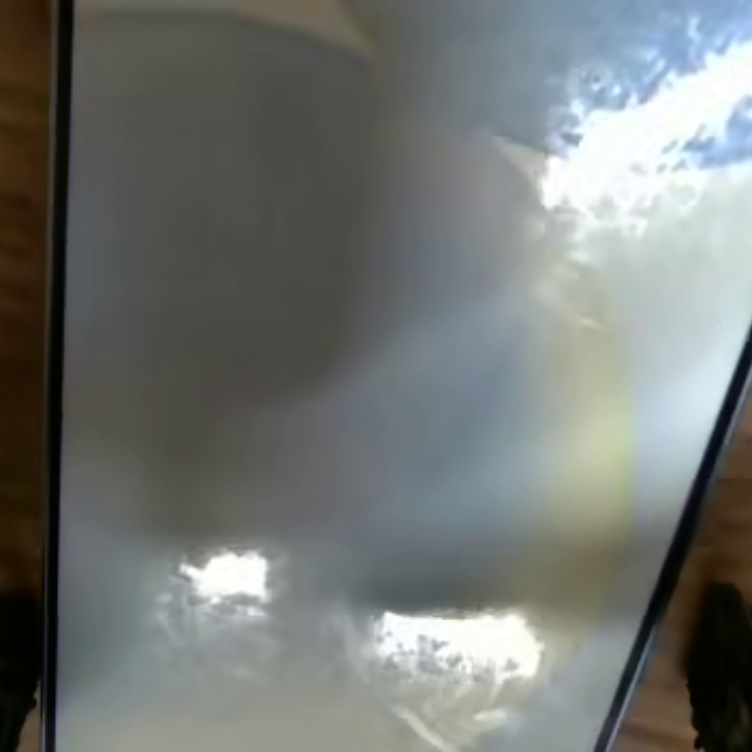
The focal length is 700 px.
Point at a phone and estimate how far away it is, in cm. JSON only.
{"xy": [432, 212], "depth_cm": 7.5}
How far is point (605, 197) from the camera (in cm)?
7.4
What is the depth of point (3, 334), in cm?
8.6
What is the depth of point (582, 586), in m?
0.09
